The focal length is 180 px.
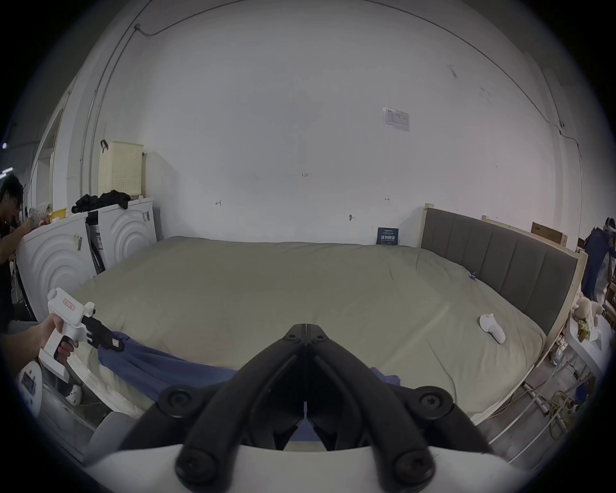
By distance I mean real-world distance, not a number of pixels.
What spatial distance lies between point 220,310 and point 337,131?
1260 millimetres

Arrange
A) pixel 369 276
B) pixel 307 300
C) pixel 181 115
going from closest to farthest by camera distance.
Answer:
pixel 307 300 → pixel 369 276 → pixel 181 115

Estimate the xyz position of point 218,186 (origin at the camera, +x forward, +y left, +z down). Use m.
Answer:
(1.198, 0.667, -0.448)

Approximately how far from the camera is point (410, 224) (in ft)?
4.233

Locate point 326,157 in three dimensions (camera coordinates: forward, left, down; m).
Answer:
(1.153, -0.126, -0.614)

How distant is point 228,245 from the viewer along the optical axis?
3.590 ft

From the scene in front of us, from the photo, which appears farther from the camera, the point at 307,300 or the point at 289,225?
the point at 289,225

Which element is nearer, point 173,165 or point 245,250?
point 245,250

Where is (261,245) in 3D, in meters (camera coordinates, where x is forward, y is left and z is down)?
(1.128, 0.296, -0.008)

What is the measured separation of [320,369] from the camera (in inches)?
2.81

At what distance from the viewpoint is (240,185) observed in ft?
3.943

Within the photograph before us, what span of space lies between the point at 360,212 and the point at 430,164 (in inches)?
28.71

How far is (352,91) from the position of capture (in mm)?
995

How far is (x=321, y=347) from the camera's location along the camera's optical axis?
0.261 feet

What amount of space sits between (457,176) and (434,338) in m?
1.503

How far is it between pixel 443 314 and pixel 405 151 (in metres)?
1.181

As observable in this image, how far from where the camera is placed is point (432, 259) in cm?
93.9

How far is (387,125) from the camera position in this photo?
1.072 meters

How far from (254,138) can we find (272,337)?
124.0cm

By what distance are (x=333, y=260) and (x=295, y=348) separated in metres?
0.861

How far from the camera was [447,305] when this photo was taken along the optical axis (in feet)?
1.684

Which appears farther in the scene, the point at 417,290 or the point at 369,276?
the point at 369,276

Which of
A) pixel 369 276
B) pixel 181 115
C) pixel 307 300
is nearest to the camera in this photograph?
pixel 307 300
